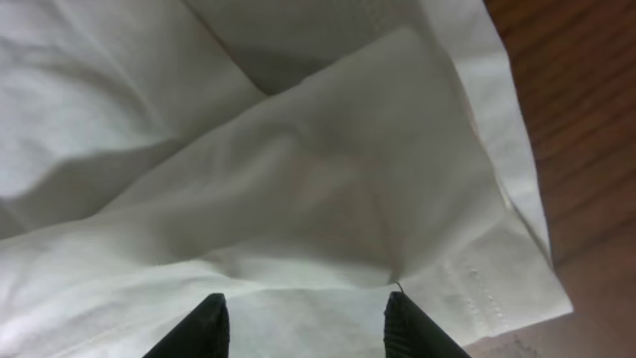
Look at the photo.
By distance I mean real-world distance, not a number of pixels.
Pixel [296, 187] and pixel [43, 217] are 7.8 cm apart.
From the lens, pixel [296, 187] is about 10.3 cm away.
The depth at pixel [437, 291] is 12.2 cm.
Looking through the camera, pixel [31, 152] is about 10.8 cm away.
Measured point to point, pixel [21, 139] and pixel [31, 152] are 0.4 cm apart.
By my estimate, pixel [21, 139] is 10.8 cm from the camera.
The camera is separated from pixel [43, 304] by 11.9 cm.
